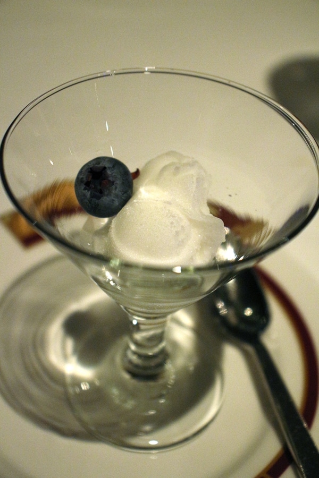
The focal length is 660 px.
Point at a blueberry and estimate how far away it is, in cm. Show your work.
Pixel: (103, 186)
Endpoints: (91, 215), (115, 159)
Apparent span = √((115 - 91)² + (215 - 159)²) = 61 px
Real span ≈ 1.7 cm
Depth = focal length × real span / apparent span = 660 × 1.7 / 61 = 18.4 cm
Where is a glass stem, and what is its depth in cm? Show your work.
Pixel: (146, 347)
Endpoints: (142, 377), (149, 318)
Apparent span = √((149 - 142)² + (377 - 318)²) = 59 px
Real span ≈ 2.1 cm
Depth = focal length × real span / apparent span = 660 × 2.1 / 59 = 23.5 cm
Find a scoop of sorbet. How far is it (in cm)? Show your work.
Pixel: (165, 217)
Endpoints: (123, 259), (208, 175)
Apparent span = √((208 - 123)² + (259 - 175)²) = 120 px
Real span ≈ 3.5 cm
Depth = focal length × real span / apparent span = 660 × 3.5 / 120 = 19.2 cm
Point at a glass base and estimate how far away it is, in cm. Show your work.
Pixel: (147, 396)
Endpoints: (69, 392), (222, 387)
Apparent span = √((222 - 69)² + (392 - 387)²) = 153 px
Real span ≈ 5.1 cm
Depth = focal length × real span / apparent span = 660 × 5.1 / 153 = 22.0 cm
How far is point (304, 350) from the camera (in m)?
0.222
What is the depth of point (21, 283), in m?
0.234
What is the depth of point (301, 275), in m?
0.242
